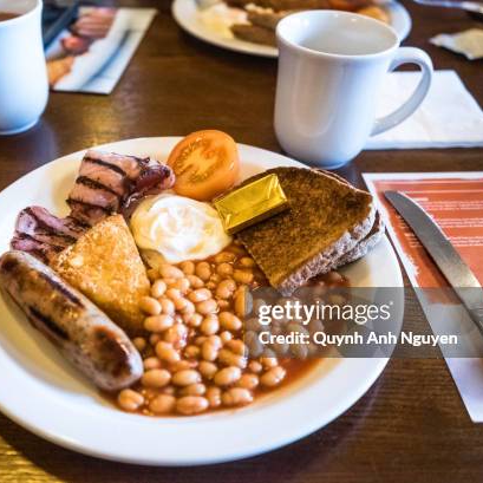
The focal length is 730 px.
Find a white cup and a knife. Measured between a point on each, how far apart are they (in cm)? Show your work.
White cup: pixel (338, 84), depth ≈ 48.4 cm
Knife: pixel (470, 298), depth ≈ 42.5 cm
Gap across the image ≈ 15.2 cm
Depth gap = 48.4 - 42.5 = 5.9 cm
Straight-line distance = √(gap across the image² + depth gap²) = √(15.2² + 5.9²) = 16.3 cm
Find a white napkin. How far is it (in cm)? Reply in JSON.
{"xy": [436, 116], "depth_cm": 59.6}
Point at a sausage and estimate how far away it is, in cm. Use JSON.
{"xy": [70, 321], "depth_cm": 37.1}
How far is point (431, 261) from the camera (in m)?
0.459
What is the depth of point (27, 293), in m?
0.388
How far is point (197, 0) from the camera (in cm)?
75.1
